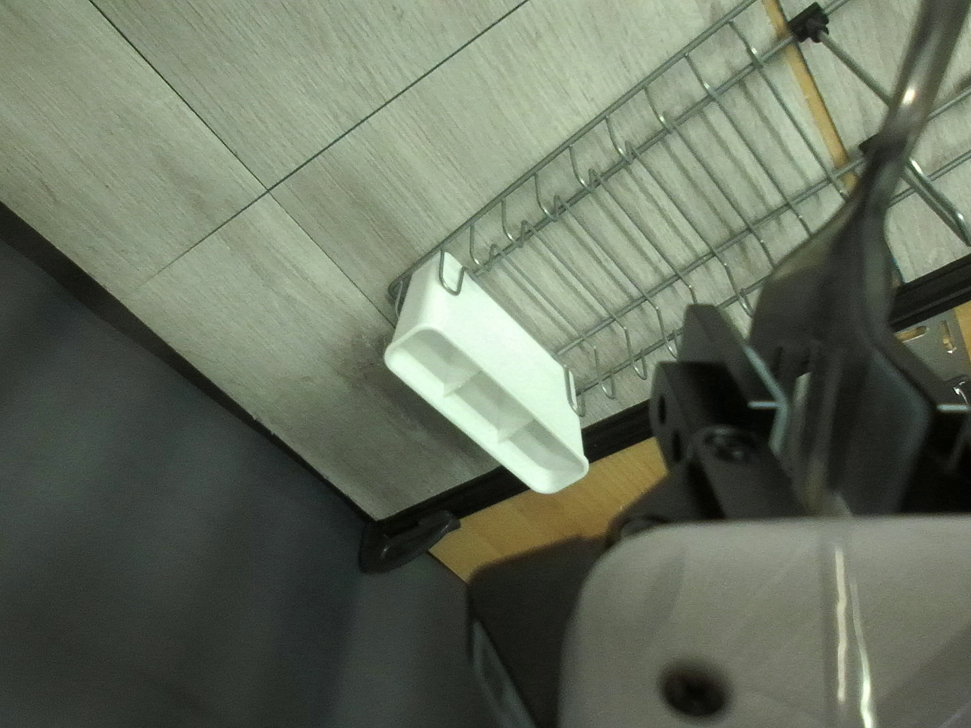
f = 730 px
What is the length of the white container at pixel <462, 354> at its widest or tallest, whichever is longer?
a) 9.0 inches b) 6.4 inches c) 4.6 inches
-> b
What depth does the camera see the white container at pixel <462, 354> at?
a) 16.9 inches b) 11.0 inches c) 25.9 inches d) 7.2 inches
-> a
